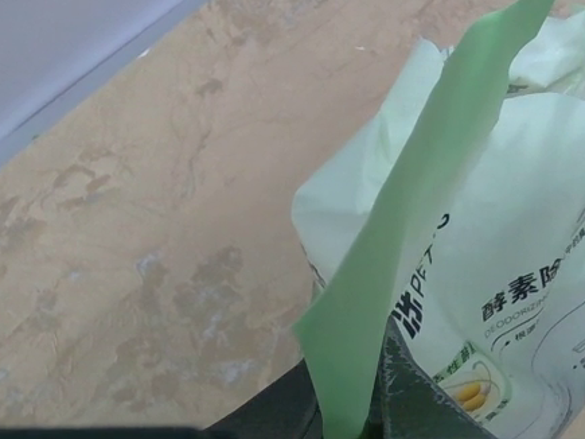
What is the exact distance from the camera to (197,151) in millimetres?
474

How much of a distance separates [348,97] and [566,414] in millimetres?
325

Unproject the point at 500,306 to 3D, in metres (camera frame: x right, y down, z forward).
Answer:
(0.074, 0.031, 0.197)

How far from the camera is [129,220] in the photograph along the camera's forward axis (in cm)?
44.8

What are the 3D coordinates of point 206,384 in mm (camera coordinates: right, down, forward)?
(-54, 107, 388)

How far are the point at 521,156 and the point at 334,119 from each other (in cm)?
30.7

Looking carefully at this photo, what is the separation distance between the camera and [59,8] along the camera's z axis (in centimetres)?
48.3

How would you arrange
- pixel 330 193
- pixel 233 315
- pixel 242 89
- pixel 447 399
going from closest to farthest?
pixel 447 399 < pixel 330 193 < pixel 233 315 < pixel 242 89

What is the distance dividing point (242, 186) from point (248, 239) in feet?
0.147

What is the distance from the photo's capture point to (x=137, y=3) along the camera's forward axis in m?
0.531

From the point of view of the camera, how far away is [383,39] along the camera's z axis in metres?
0.522

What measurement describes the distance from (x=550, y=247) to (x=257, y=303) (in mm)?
252

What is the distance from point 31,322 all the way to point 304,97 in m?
0.261

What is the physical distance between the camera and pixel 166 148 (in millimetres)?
476

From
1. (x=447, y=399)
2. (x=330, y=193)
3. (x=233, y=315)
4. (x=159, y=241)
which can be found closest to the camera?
(x=447, y=399)

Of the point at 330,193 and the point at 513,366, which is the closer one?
the point at 330,193

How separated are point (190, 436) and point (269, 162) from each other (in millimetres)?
433

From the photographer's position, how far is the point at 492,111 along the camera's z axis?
4.74 inches

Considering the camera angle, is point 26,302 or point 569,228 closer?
point 569,228

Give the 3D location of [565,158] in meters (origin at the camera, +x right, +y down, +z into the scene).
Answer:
(0.092, -0.021, 0.183)

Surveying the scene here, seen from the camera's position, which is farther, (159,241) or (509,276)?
(159,241)

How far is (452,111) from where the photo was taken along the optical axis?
0.355ft

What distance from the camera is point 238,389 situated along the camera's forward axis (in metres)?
0.385
